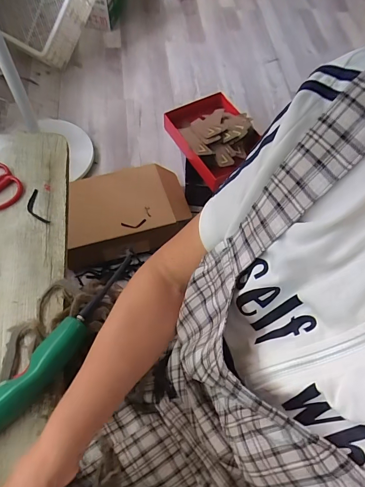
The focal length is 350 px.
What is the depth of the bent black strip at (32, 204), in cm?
58.8
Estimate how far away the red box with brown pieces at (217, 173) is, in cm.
115.7
